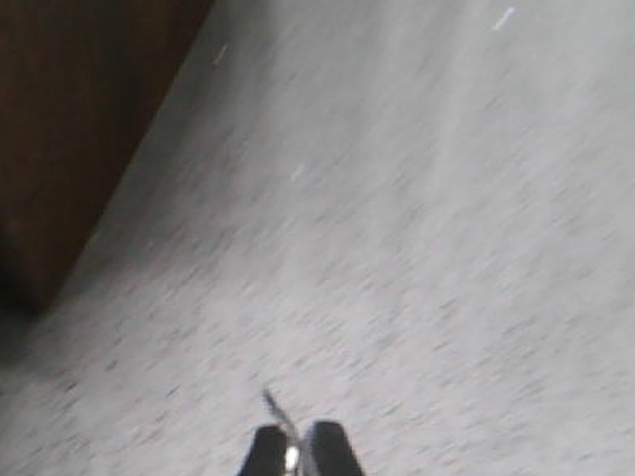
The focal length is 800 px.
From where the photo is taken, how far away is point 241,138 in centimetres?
39.6

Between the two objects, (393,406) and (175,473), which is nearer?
(175,473)

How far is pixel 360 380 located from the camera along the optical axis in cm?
30.5

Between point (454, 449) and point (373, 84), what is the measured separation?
21.4cm

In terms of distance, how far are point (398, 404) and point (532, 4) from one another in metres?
0.292

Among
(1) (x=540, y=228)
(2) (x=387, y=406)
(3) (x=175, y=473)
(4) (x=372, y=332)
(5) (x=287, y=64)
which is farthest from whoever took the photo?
(5) (x=287, y=64)

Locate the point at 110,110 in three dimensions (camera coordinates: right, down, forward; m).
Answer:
(-0.088, -0.054, 0.343)

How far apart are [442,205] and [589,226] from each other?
0.066 metres

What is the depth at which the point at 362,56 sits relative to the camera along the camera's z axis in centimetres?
44.7

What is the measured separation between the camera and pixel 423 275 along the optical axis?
0.342 meters

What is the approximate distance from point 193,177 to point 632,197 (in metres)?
0.204

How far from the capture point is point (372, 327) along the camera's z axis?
0.322m

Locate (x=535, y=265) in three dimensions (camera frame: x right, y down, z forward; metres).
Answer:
(0.094, 0.012, 0.346)

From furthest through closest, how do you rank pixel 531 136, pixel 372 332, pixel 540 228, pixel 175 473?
pixel 531 136, pixel 540 228, pixel 372 332, pixel 175 473

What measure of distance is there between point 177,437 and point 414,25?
28.7cm

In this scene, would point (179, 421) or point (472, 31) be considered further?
point (472, 31)

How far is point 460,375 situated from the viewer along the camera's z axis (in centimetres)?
30.8

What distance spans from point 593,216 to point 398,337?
11.5 centimetres

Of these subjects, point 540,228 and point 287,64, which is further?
point 287,64

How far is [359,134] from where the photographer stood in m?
0.402

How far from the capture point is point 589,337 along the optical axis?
321 mm

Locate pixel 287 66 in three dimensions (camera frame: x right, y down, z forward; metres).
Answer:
(-0.016, -0.093, 0.437)

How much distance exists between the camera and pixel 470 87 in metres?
0.431
